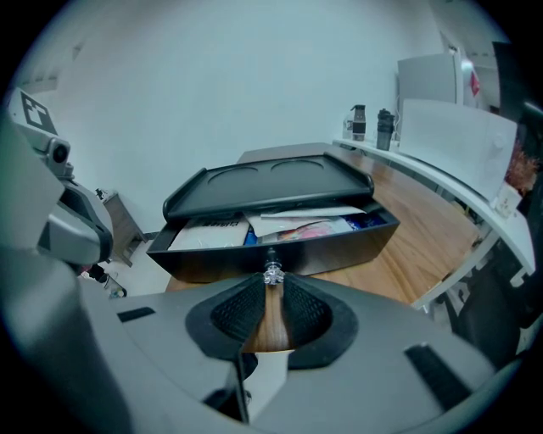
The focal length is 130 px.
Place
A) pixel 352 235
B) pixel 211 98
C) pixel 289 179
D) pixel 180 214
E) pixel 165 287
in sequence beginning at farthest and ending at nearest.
pixel 165 287
pixel 211 98
pixel 289 179
pixel 180 214
pixel 352 235

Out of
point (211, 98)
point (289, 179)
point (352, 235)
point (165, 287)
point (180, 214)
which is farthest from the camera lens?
point (165, 287)

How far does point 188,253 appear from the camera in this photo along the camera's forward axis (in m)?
0.108

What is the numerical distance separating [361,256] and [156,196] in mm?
1535

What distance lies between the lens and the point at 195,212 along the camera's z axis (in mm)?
131

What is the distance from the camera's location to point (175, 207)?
0.448 feet

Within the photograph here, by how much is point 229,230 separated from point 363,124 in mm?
1023

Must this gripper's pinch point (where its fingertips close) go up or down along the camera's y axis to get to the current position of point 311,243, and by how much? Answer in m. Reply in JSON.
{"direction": "up", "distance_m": 0.025}

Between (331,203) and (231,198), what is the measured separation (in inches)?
4.44

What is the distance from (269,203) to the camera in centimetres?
13.5

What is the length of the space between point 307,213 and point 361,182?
0.079 m

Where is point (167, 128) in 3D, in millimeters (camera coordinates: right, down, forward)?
(-791, -629, 693)

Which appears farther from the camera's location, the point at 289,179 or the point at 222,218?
the point at 289,179

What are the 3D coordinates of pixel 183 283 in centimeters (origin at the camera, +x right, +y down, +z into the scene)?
(-11.4, 9.1, 13.2)

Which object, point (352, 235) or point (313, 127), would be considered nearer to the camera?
point (352, 235)

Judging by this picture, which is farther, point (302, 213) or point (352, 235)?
point (302, 213)

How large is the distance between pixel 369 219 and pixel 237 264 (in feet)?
0.505

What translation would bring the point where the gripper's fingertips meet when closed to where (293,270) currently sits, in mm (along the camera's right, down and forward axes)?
(27, 7, 17)

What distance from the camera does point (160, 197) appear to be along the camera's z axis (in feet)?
3.332

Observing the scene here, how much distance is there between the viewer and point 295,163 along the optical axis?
8.46 inches

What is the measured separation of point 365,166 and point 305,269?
0.455m

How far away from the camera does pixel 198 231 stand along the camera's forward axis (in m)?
0.133

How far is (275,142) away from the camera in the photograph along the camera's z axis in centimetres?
86.0

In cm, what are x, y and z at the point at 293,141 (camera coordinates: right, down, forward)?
(14.4, -52.0, 85.9)

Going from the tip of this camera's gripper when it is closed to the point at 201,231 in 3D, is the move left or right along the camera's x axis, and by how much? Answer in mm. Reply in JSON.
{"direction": "left", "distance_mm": 74}

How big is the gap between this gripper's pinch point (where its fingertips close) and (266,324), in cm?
5.0

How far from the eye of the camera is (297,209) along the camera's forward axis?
136 mm
